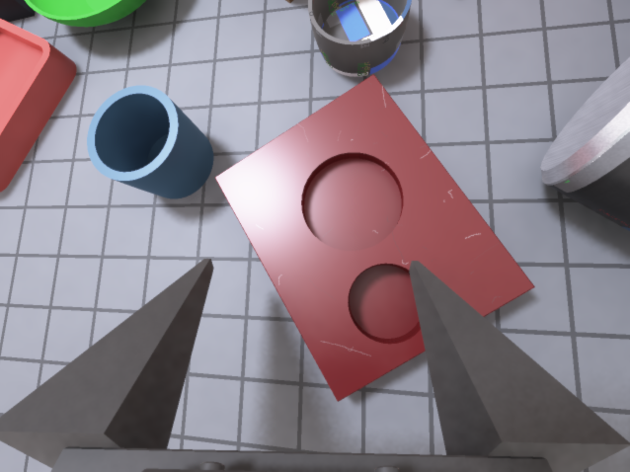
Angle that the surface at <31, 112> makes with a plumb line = 0 deg
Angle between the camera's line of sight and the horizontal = 77 deg
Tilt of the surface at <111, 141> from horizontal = 88 deg
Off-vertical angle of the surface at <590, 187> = 6 deg
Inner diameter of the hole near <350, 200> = 2 in
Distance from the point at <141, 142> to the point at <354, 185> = 5 in
